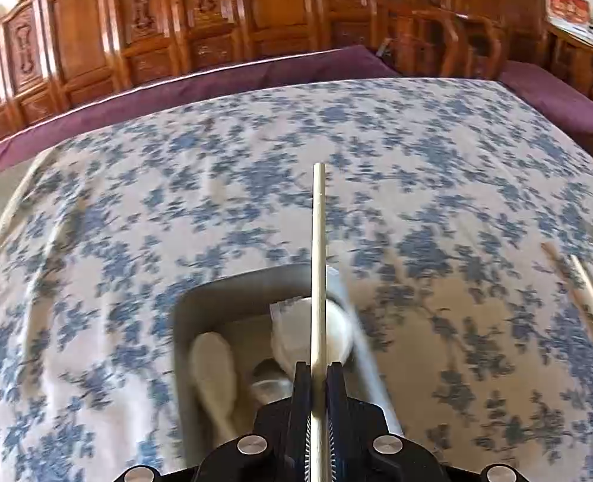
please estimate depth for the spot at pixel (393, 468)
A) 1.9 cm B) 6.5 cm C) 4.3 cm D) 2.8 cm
B) 6.5 cm
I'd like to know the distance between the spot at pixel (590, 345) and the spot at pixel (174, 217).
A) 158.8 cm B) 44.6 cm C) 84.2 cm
B) 44.6 cm
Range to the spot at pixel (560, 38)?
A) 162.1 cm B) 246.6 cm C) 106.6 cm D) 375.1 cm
C) 106.6 cm
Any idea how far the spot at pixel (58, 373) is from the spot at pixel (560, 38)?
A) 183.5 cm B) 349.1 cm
A) 183.5 cm
